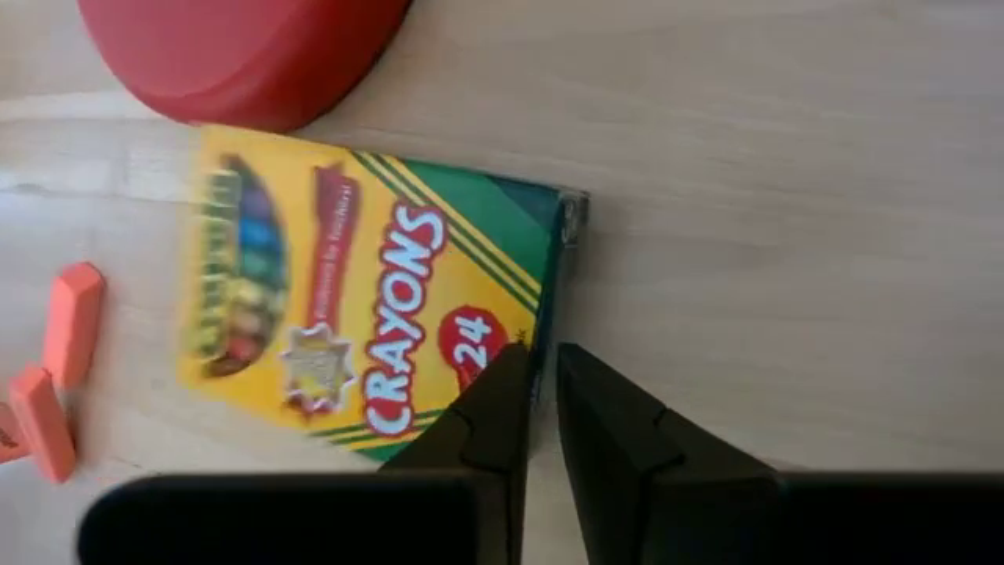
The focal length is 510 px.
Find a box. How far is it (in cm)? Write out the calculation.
Pixel: (371, 258)
Edges: (342, 446), (396, 158)
Span in the image = sqrt((396 - 342)**2 + (446 - 158)**2) = 293 px
Actual span ~ 6.6 cm
Depth = focal length * actual span / span in the image = 510 * 6.6 / 293 = 11.5 cm
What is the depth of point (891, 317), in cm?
9.8
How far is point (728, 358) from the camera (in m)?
0.112
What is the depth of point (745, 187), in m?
0.108
